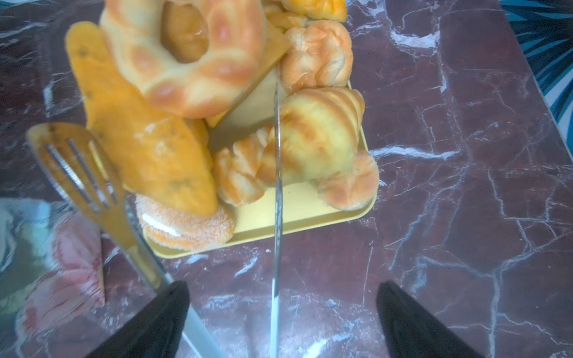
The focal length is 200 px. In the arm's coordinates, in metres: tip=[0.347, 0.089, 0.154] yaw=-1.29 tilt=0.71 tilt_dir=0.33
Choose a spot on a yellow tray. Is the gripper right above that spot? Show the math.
Yellow tray: at (307, 213)
Where the gripper would land: (287, 254)
Error right in the image ≈ 0.023 m
Error up in the image ≈ 0.044 m
Image right, in the arm's axes = (cos(yaw), sin(yaw)) = (cos(-1.29), sin(-1.29)) = (0.277, -0.961)
Image up, in the arm's axes = (-sin(yaw), cos(yaw)) = (0.961, 0.277)
Move = error right × image right + error up × image up = 0.023 × (0.277, -0.961) + 0.044 × (0.961, 0.277) = (0.049, -0.010) m
Target = tip + move = (0.347, 0.089) + (0.049, -0.010) = (0.396, 0.079) m
Length of the move = √(0.049² + (-0.010)²) = 0.050 m
Lined up (within 0.02 m)? 0.050 ≥ 0.02, so no
